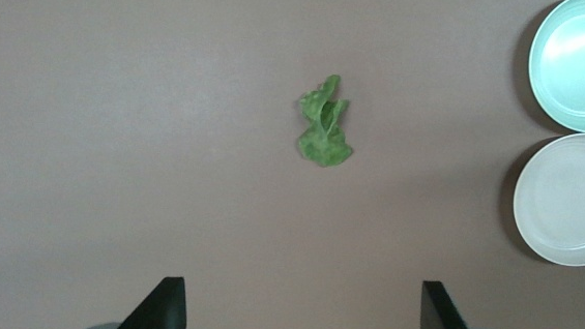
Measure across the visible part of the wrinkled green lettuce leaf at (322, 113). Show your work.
True size ≈ 11.4 cm
Opposite edges: (321, 85), (326, 165)
Size in pixels = √((326 - 321)² + (165 - 85)²) = 80 px
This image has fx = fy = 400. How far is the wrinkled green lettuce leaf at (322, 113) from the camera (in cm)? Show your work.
Distance from the camera = focal length × true size / size in pixels = 400 × 11.4 / 80 = 57.0 cm
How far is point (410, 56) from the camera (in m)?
0.574
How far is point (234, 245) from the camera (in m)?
0.602
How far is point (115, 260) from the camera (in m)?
0.601
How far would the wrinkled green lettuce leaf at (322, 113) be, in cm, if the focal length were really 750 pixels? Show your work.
Distance from the camera = focal length × true size / size in pixels = 750 × 11.4 / 80 = 106.9 cm
